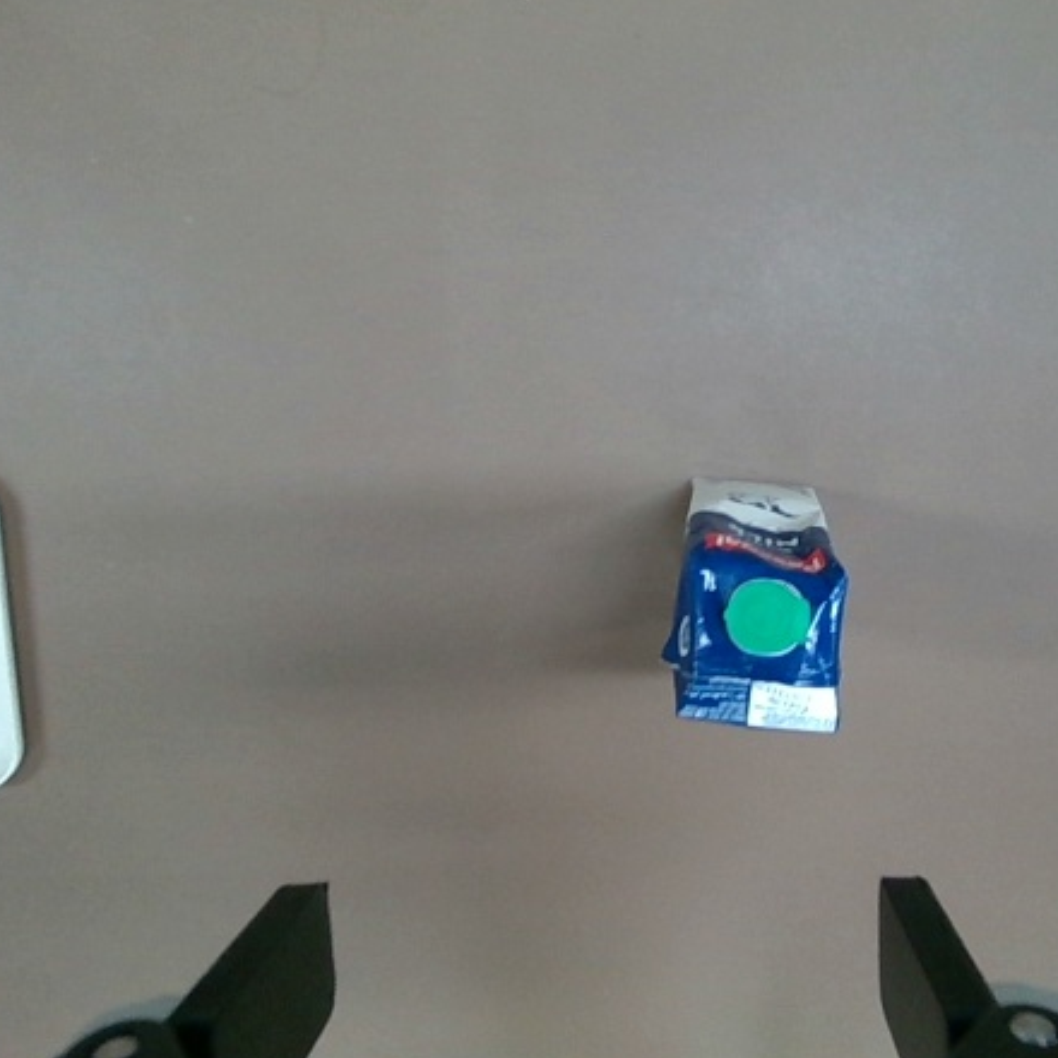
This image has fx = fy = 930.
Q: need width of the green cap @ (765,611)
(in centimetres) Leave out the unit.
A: 3.6
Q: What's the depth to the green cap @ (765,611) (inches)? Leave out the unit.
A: 15.3
